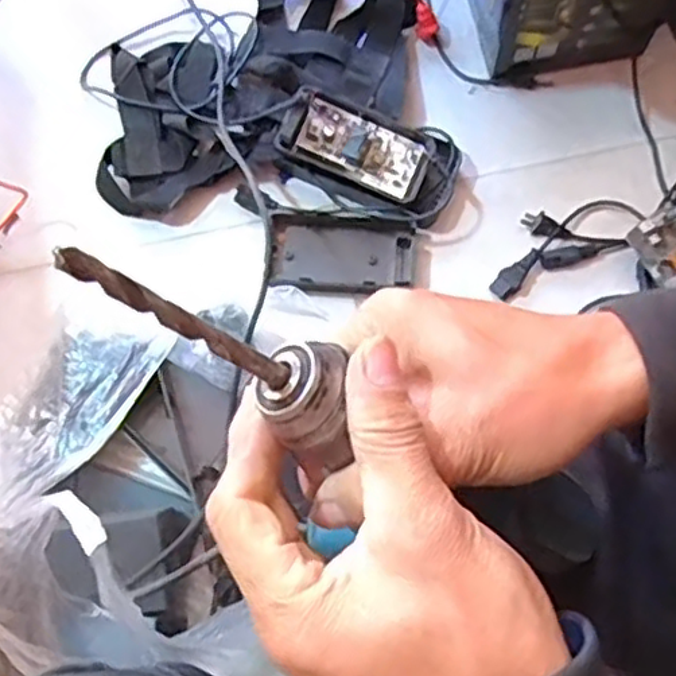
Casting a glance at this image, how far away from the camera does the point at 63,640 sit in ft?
1.969

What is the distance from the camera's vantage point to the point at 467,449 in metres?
0.273

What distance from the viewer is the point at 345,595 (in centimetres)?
25.0

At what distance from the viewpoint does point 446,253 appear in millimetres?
896

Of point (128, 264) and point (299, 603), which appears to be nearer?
point (299, 603)

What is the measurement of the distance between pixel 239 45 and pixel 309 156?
0.636 feet

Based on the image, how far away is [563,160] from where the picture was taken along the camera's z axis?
92.2cm

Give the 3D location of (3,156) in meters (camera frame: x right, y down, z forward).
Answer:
(-0.391, -0.212, 0.935)

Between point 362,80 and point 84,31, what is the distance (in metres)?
0.357

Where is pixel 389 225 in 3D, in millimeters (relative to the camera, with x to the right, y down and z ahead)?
(58, -126, 892)

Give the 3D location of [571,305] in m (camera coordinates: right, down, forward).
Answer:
(0.256, -0.036, 0.874)

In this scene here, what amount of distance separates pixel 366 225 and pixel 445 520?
674 millimetres

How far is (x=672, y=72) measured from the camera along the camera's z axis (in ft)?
3.094

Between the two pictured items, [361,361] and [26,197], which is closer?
[361,361]

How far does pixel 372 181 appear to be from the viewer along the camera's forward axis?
886 mm

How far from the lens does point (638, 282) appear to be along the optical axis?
85.9 centimetres

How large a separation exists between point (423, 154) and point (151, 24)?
0.380 metres

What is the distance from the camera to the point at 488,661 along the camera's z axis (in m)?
0.240

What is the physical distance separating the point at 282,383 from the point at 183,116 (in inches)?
27.22

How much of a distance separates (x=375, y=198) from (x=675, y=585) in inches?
22.88

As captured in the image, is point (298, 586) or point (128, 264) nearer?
point (298, 586)

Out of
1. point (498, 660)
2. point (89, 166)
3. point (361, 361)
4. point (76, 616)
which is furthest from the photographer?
point (89, 166)

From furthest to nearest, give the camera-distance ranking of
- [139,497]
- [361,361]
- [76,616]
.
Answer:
[139,497] → [76,616] → [361,361]
